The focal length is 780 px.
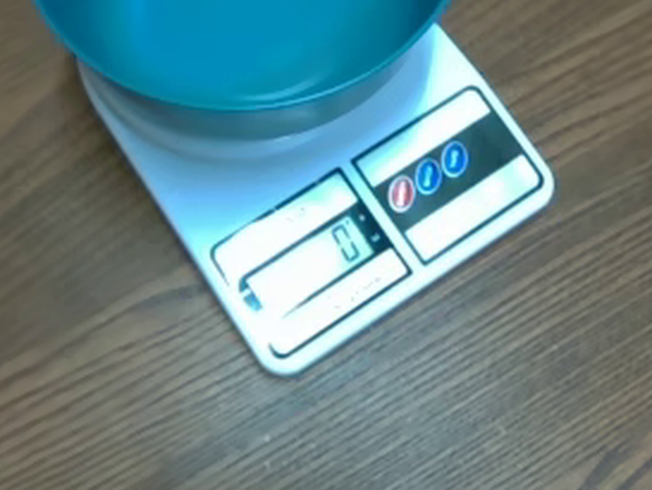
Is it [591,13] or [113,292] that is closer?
[113,292]

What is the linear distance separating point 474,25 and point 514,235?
0.360 feet

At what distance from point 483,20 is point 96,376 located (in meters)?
0.249

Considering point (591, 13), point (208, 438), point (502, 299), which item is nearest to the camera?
point (208, 438)

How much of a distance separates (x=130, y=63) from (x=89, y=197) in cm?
6.8

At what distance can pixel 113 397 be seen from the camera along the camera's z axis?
1.069ft

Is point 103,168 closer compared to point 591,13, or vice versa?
point 103,168

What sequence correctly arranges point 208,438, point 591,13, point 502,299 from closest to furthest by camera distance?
point 208,438 → point 502,299 → point 591,13

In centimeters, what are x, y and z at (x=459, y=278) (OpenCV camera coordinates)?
(5.8, 1.5, 34.5)

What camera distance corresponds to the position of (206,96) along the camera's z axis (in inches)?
12.81

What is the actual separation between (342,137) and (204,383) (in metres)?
0.121

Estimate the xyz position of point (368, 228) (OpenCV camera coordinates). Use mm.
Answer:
(18, -7, 332)

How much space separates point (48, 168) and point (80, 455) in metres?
0.131

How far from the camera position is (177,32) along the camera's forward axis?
33.3 centimetres

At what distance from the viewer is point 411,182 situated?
0.338m

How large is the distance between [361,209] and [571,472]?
138 millimetres

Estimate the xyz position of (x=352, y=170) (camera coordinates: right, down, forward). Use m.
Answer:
(0.011, -0.032, 0.336)

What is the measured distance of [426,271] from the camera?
33.1 centimetres

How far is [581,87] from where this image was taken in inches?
14.75

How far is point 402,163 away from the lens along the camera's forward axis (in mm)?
339

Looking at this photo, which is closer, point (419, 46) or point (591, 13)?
point (419, 46)

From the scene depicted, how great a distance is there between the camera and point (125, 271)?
34.2cm

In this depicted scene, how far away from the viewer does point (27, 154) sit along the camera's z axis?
35.8 cm
